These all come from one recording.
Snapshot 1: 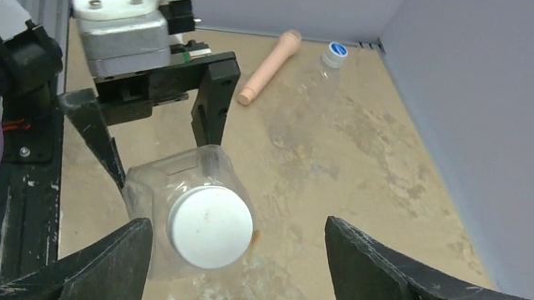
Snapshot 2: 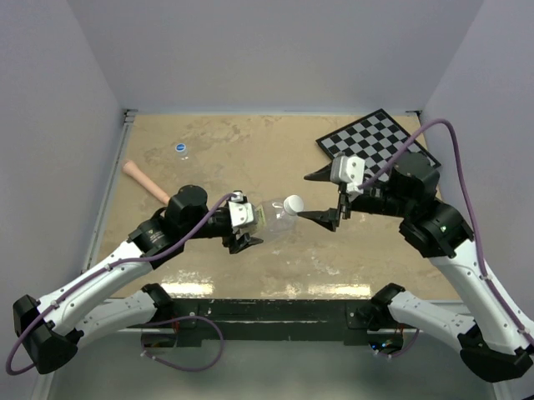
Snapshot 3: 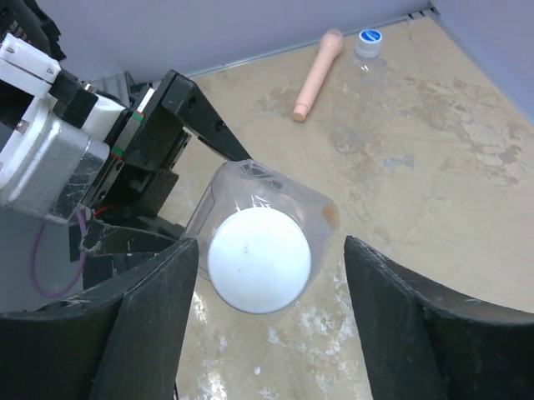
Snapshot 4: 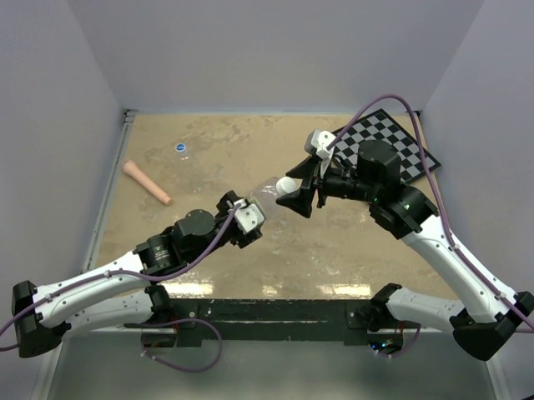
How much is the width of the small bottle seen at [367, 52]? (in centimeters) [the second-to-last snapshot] 8.9 centimeters
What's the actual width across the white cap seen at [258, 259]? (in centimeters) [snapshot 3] 3.7 centimeters
